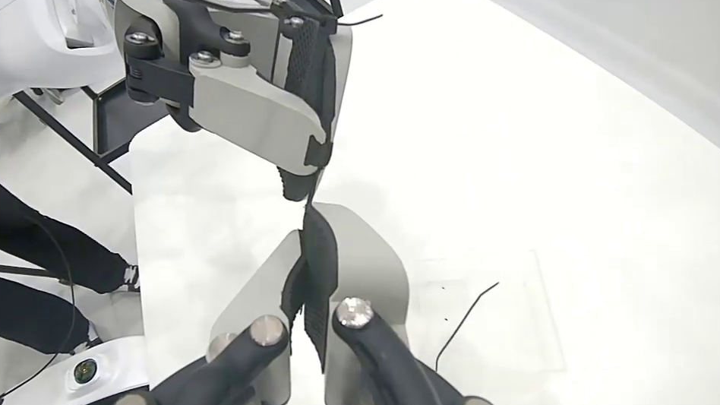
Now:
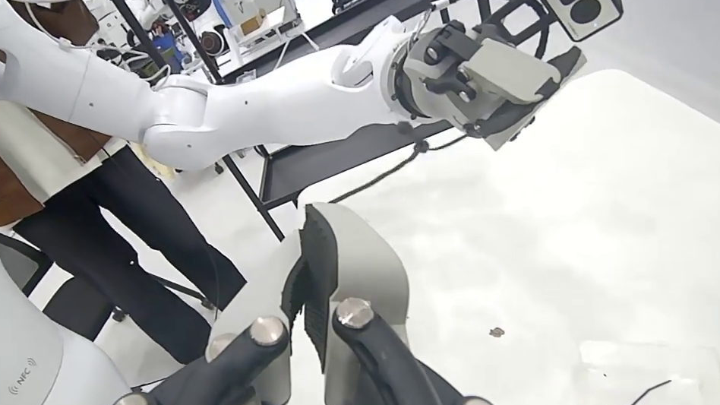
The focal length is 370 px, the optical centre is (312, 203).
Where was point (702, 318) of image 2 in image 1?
[520, 219]
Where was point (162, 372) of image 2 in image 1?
[33, 371]
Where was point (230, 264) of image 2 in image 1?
[78, 234]
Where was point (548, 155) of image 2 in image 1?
[385, 73]
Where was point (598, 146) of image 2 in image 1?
[428, 59]
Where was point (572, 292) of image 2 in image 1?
[412, 212]
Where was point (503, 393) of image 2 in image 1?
hidden
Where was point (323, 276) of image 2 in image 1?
on the gripper
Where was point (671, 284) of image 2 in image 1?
[494, 191]
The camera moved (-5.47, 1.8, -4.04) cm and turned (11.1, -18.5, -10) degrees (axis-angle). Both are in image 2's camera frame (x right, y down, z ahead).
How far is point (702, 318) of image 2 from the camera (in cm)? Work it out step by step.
Match in image 1: (520, 219)
Lens distortion: too large to triangulate
Depth by eye ≈ 28.8 cm
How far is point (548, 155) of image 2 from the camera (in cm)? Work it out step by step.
Match in image 1: (385, 73)
Lens distortion: too large to triangulate
Depth by eye ≈ 50.2 cm
